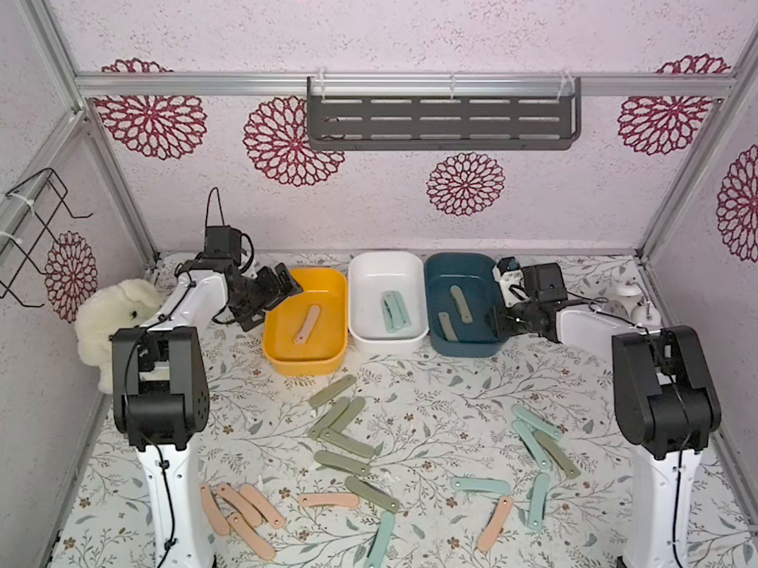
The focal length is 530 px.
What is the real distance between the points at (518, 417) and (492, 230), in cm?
47.7
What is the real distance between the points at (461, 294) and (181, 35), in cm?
72.5
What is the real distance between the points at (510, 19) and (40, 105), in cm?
80.2
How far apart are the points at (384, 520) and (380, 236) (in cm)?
65.2
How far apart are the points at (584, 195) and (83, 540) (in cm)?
116.1
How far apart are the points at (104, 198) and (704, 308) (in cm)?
126.8
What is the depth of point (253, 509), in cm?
85.7
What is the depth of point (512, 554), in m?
0.822
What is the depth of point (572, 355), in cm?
106.1
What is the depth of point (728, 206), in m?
1.014
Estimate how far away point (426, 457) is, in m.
0.922
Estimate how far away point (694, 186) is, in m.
1.101
